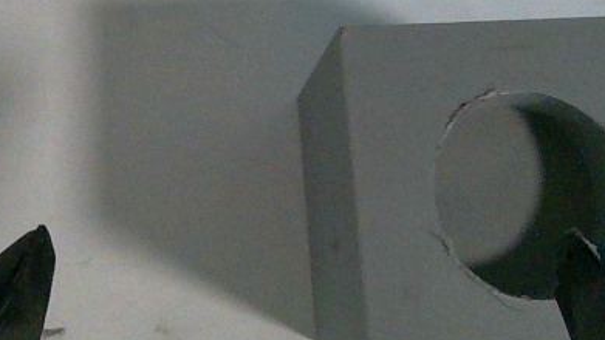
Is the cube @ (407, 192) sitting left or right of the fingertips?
right
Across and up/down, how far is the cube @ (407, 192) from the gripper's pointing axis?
right: 0.033 m, down: 0.023 m
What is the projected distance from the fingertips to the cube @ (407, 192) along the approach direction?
0.041 m
